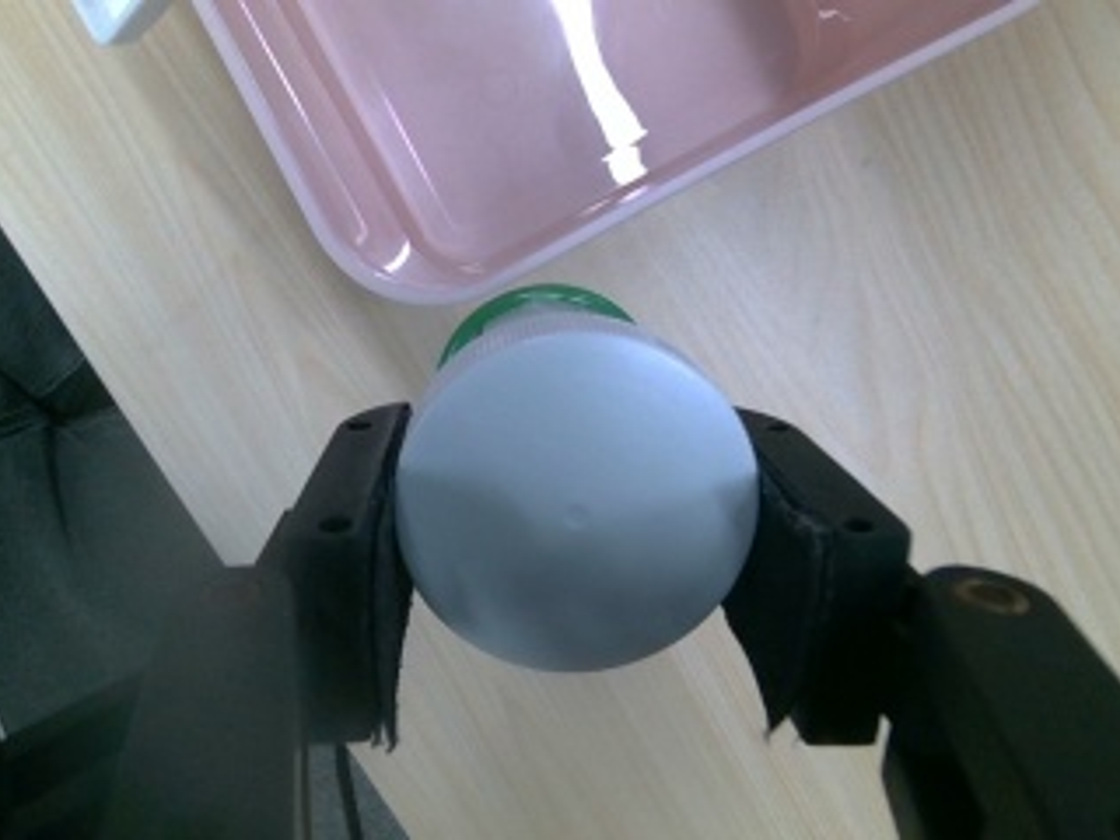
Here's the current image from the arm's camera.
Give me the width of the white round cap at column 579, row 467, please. approximately 4 cm
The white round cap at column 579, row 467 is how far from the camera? approximately 8 cm
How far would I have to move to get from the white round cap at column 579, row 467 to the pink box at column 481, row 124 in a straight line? approximately 21 cm
